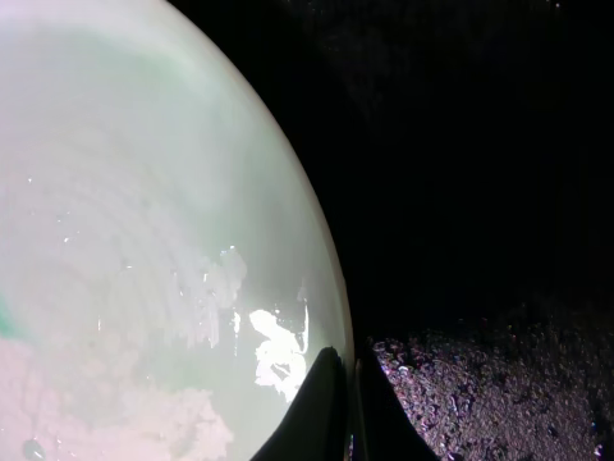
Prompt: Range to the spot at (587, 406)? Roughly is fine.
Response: 9 cm

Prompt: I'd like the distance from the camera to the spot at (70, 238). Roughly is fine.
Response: 12 cm

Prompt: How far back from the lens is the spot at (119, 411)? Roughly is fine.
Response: 12 cm

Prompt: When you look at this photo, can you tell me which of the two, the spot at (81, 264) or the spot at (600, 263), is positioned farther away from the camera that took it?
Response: The spot at (81, 264)

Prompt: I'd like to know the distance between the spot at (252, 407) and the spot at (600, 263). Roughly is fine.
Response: 9 cm

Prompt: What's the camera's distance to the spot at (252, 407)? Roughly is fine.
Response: 11 cm

